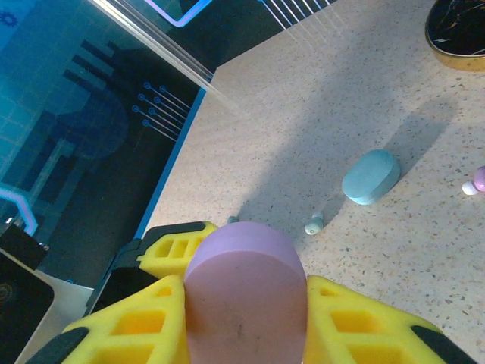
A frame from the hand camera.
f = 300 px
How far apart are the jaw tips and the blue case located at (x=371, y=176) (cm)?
About 24.1 centimeters straight-line.
